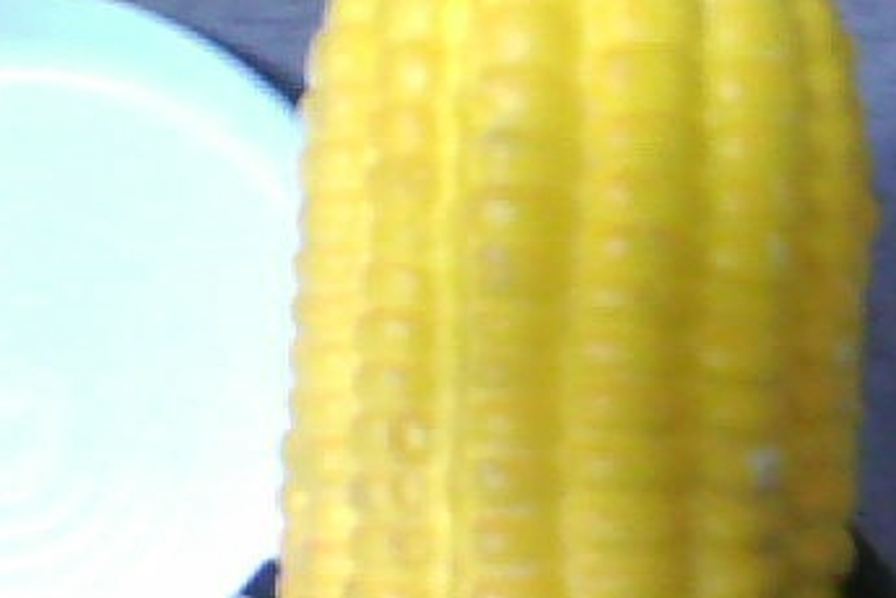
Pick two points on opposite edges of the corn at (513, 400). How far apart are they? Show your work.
Real size ≈ 4.3 cm
Endpoints: (295, 389), (855, 418)
Size in the image = √((855 - 295)² + (418 - 389)²) = 561 px
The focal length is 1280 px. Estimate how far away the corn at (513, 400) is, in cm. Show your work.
Depth = focal length × real size / size in the image = 1280 × 4.3 / 561 = 9.8 cm
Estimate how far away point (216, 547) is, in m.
0.26
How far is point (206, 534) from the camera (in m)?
0.26
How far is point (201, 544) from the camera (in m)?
0.26
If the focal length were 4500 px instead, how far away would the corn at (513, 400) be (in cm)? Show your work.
Depth = focal length × real size / size in the image = 4500 × 4.3 / 561 = 34.5 cm
